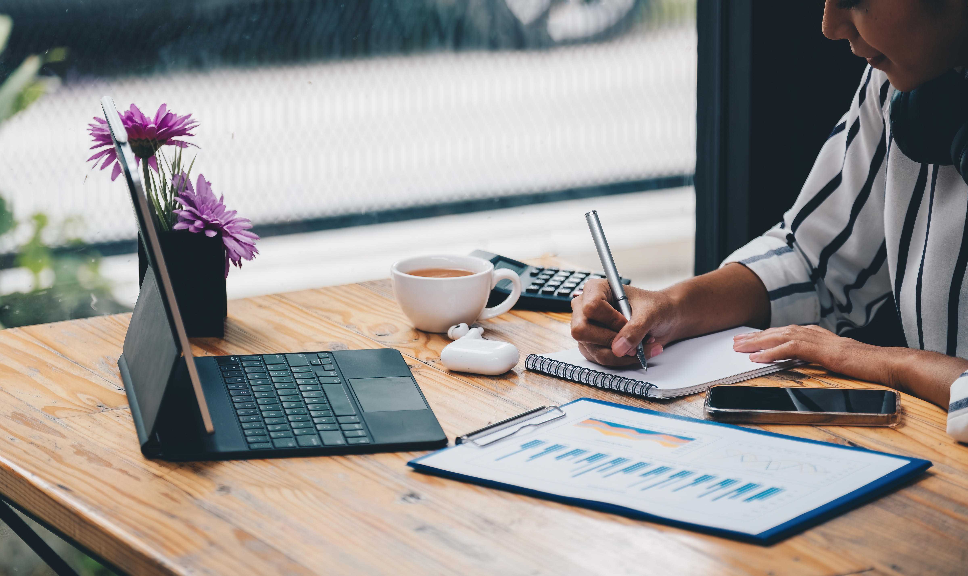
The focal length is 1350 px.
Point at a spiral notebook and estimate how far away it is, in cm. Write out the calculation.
Pixel: (664, 367)
Edges: (525, 367), (800, 361)
Span in the image = sqrt((800 - 525)^2 + (367 - 361)^2) = 275 px
Physical span: about 21.2 cm
Depth = focal length * physical span / span in the image = 1350 * 21.2 / 275 = 104.1 cm
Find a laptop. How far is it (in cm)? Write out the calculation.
Pixel: (255, 380)
Edges: (133, 316), (438, 447)
Span in the image = sqrt((438 - 133)^2 + (447 - 316)^2) = 332 px
Physical span: about 23.3 cm
Depth = focal length * physical span / span in the image = 1350 * 23.3 / 332 = 94.7 cm
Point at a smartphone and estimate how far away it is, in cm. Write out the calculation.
Pixel: (803, 406)
Edges: (707, 404), (900, 407)
Span in the image = sqrt((900 - 707)^2 + (407 - 404)^2) = 193 px
Physical span: about 13.6 cm
Depth = focal length * physical span / span in the image = 1350 * 13.6 / 193 = 95.1 cm
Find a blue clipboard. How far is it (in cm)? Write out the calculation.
Pixel: (728, 533)
Edges: (410, 464), (918, 475)
Span in the image = sqrt((918 - 410)^2 + (475 - 464)^2) = 508 px
Physical span: about 30.7 cm
Depth = focal length * physical span / span in the image = 1350 * 30.7 / 508 = 81.6 cm
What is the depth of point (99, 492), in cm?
84.1
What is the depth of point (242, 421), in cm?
92.9
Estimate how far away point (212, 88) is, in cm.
145.8
